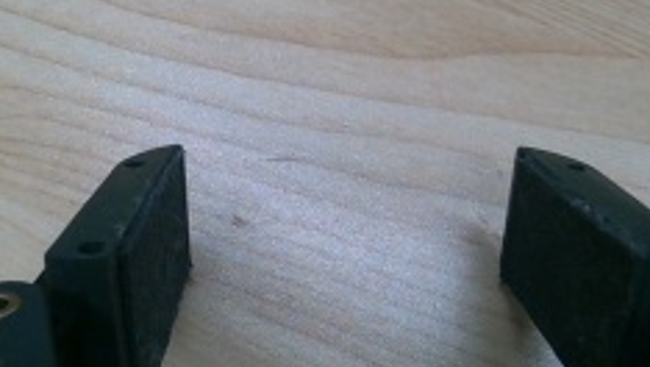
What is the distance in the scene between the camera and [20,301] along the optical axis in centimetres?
6.2

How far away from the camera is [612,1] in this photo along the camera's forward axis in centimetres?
14.2

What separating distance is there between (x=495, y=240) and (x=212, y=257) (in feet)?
0.170

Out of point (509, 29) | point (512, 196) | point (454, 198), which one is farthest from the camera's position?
point (509, 29)

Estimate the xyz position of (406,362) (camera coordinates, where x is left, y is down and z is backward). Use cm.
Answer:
(-1.3, 3.0, -10.1)

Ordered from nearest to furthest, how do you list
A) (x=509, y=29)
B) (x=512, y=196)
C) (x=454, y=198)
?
(x=512, y=196)
(x=454, y=198)
(x=509, y=29)

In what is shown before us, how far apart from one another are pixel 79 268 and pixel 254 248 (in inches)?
1.88

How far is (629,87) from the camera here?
0.427 ft

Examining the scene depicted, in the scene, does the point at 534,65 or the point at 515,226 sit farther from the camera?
the point at 534,65

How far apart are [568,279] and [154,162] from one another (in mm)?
59

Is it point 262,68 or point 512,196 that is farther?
point 262,68

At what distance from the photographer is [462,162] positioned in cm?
12.0

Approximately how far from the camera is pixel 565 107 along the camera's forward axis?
12.7cm

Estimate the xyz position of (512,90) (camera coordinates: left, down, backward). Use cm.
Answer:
(-3.9, -2.0, -12.8)

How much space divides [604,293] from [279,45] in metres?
0.085

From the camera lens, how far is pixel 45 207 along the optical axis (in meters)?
0.112

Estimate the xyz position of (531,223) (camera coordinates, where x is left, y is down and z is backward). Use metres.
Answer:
(-0.030, 0.006, -0.088)

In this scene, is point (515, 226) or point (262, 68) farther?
point (262, 68)

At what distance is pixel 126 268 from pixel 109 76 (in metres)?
0.073

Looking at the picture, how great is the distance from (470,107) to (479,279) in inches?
1.46

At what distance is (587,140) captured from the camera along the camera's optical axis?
0.404ft

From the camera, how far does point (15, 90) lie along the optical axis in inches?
4.87

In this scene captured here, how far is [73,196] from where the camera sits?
11.3 centimetres
